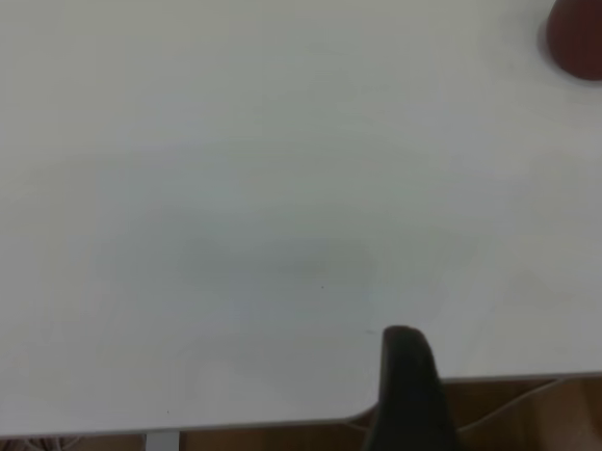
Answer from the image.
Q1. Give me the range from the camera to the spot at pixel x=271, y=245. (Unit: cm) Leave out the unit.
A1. 49.7

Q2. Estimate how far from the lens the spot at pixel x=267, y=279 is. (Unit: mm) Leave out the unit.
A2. 485

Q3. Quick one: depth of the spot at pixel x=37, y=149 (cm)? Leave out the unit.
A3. 53.1

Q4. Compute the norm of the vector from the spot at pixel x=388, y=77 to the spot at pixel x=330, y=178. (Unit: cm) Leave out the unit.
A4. 11.5

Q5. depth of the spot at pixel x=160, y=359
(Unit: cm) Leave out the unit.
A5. 45.9

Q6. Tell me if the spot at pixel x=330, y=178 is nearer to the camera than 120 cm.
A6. Yes

